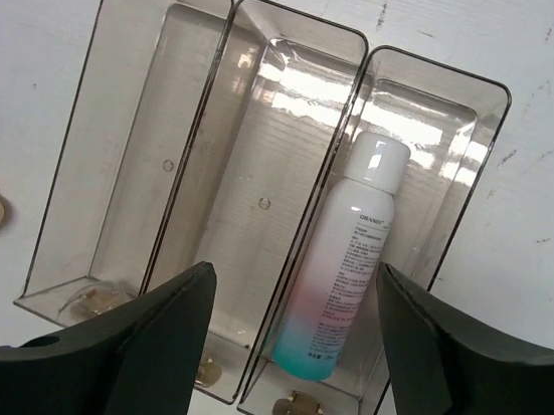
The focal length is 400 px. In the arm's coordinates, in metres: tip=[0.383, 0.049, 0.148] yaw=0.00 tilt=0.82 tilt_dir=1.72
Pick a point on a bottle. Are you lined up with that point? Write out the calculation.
Bottle: pixel (353, 227)
Spot straight below the gripper: (324, 244)
Gap right in the picture ≈ 0.017 m
Gap up in the picture ≈ 0.011 m
Picture right, in the arm's axes = (cos(yaw), sin(yaw)) = (cos(0.00), sin(0.00)) = (1.000, 0.000)
Picture up, in the arm's axes = (-sin(yaw), cos(yaw)) = (0.000, 1.000)
Move = gap right × picture right + gap up × picture up = 0.017 × (1.000, 0.000) + 0.011 × (0.000, 1.000) = (0.017, 0.011) m
New position = tip + move = (0.383, 0.049) + (0.017, 0.011) = (0.400, 0.060) m
Distance to move = √(0.017² + 0.011²) = 0.02025 m
Lined up (within 0.02 m)? 0.02025 ≥ 0.02, so no
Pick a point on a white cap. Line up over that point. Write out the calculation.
White cap: pixel (377, 161)
Spot straight below the gripper: (324, 244)
Gap right in the picture ≈ 0.031 m
Gap up in the picture ≈ 0.050 m
Picture right, in the arm's axes = (cos(yaw), sin(yaw)) = (cos(0.00), sin(0.00)) = (1.000, 0.000)
Picture up, in the arm's axes = (-sin(yaw), cos(yaw)) = (0.000, 1.000)
Move = gap right × picture right + gap up × picture up = 0.031 × (1.000, 0.000) + 0.050 × (0.000, 1.000) = (0.031, 0.050) m
New position = tip + move = (0.383, 0.049) + (0.031, 0.050) = (0.414, 0.099) m
Distance to move = √(0.031² + 0.050²) = 0.059 m
Lined up before the move (within 0.02 m)? 0.059 ≥ 0.02, so no
